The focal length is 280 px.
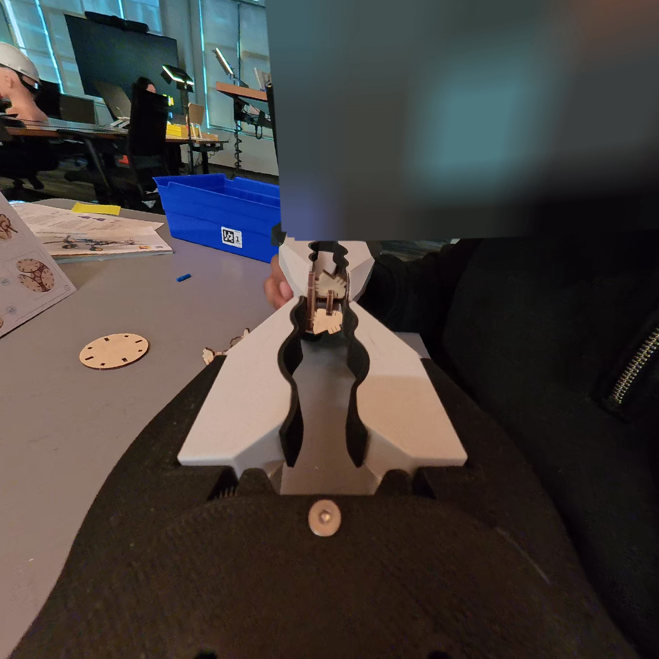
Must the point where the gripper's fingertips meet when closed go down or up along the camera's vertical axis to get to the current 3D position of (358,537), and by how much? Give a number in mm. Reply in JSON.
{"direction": "down", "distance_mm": 50}

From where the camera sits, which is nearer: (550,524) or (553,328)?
(550,524)

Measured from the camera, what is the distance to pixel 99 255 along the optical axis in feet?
1.35

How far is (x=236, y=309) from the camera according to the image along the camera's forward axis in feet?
1.20

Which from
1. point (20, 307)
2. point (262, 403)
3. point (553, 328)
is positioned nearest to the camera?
point (262, 403)

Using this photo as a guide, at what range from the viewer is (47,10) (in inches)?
192.46

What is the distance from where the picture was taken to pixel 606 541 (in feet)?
0.46

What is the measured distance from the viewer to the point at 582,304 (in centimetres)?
18.6

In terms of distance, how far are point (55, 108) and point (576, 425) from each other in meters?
6.03

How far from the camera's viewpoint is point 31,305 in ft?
0.94

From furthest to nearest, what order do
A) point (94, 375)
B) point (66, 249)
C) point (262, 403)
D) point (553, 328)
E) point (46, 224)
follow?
1. point (46, 224)
2. point (66, 249)
3. point (94, 375)
4. point (553, 328)
5. point (262, 403)

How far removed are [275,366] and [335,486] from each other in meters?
0.15

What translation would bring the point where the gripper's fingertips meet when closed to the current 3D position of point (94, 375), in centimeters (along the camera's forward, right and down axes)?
(8.8, -20.5, 5.5)

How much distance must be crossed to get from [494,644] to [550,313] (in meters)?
0.23

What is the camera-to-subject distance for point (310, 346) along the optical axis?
0.33 metres

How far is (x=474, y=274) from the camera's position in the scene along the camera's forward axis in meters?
0.29

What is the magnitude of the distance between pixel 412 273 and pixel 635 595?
323mm

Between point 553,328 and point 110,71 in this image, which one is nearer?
point 553,328

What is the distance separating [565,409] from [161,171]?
279.6 cm

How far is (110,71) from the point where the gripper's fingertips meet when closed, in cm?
699.3

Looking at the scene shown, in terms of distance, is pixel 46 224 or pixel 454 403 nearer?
pixel 454 403

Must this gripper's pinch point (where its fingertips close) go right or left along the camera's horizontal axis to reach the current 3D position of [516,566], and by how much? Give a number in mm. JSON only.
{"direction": "right", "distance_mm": 30}

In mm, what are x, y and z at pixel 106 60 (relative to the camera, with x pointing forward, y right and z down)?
(4418, -3562, -4297)

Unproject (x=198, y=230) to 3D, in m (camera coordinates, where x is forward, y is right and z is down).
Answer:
(0.512, -0.242, -0.183)

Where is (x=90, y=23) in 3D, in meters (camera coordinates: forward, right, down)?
(4.212, -3.642, -4.662)

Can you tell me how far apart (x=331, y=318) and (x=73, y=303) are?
34.6 centimetres

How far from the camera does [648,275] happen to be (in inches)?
6.29
